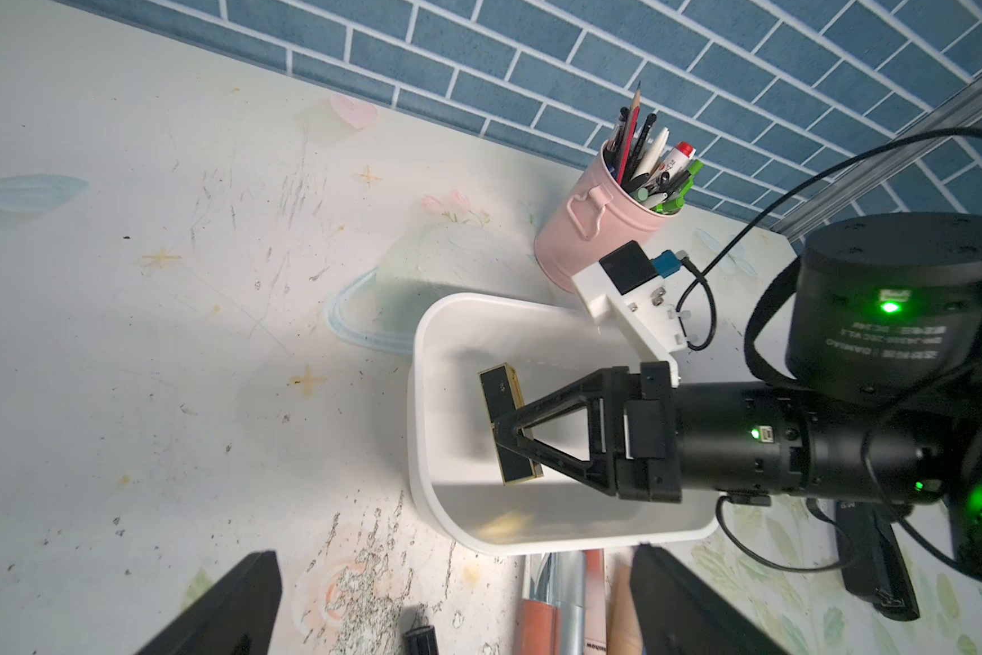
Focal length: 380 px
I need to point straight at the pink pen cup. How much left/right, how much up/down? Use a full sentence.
For a straight-on approach to the pink pen cup, shift the end effector 5.2 in right and 0.9 in up.
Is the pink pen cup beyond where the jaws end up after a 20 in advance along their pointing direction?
No
